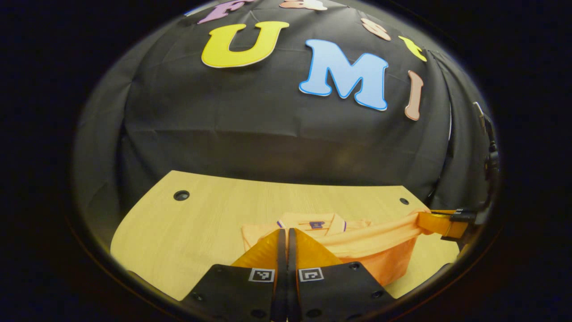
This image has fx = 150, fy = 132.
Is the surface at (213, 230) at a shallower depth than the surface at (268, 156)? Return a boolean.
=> True
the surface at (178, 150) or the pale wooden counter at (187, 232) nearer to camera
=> pale wooden counter at (187, 232)
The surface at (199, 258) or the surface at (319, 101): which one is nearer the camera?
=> surface at (199, 258)
